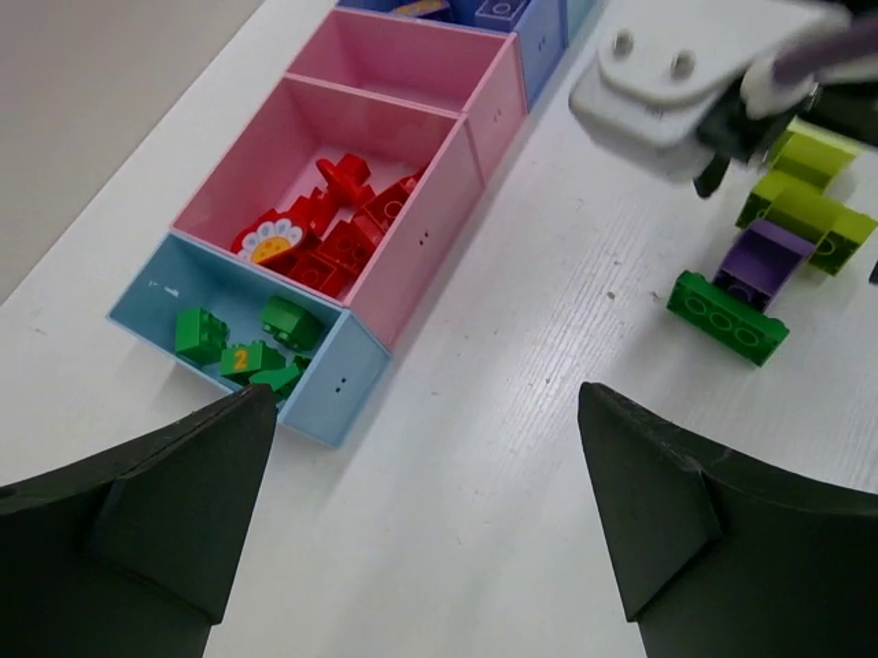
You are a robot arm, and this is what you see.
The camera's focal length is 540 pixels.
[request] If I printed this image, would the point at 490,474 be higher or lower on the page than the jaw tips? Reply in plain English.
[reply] In the image, the point at 490,474 appears lower than the jaw tips.
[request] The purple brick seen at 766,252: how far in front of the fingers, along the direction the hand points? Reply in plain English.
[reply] In the gripper's forward direction, the gap from the tips to the purple brick seen at 766,252 measures 12.7 centimetres.
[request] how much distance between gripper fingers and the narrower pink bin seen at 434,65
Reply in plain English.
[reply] Straight-line range from the fingertips to the narrower pink bin seen at 434,65: 35.9 centimetres.
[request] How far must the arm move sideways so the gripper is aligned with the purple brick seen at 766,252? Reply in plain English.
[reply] The sideways correction needed to align the end effector with the purple brick seen at 766,252 is 17.5 centimetres to the right.
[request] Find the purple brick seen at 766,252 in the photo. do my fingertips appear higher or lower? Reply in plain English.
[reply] The fingertips are lower in the photo.
